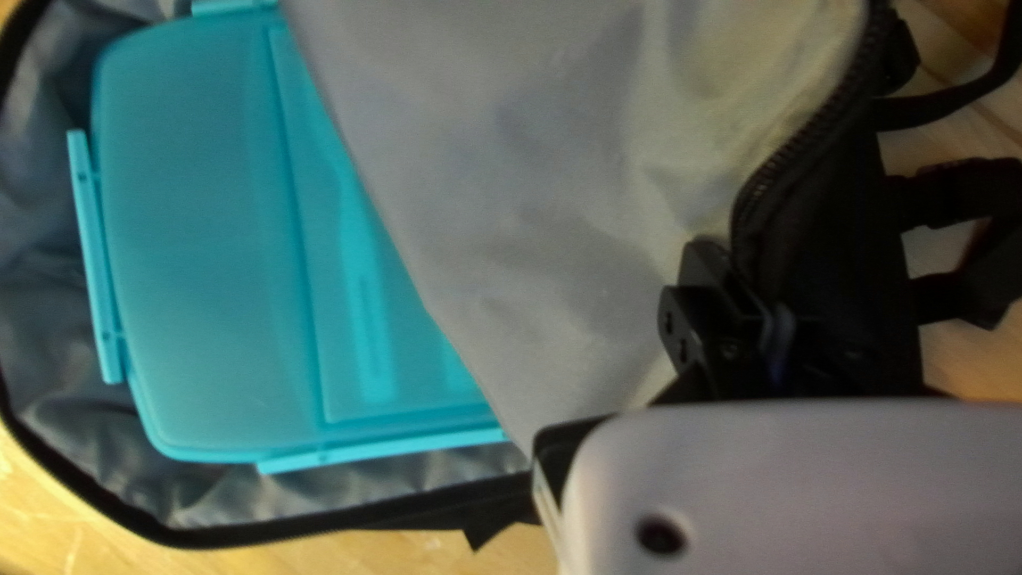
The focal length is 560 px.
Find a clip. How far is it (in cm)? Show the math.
Location: (96, 255)
Edges: (76, 130), (116, 384)
Size in pixels = sqrt((116 - 76)**2 + (384 - 130)**2) = 257 px
True size ~ 11.1 cm
Distance from the camera = focal length * true size / size in pixels = 560 * 11.1 / 257 = 24.2 cm
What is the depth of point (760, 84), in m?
0.149
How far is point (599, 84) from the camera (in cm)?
17.8
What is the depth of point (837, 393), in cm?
11.0
